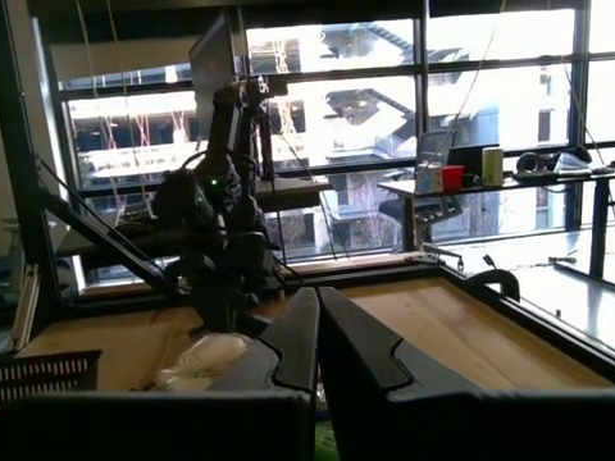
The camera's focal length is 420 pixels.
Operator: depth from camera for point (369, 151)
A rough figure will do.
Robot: 356 centimetres
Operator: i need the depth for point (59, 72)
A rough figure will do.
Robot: 313 centimetres
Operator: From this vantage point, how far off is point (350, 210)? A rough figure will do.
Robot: 361 centimetres
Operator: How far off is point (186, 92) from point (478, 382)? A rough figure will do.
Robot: 327 centimetres
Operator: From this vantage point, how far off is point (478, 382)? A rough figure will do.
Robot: 46 centimetres
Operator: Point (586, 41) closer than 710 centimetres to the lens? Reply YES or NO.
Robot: YES
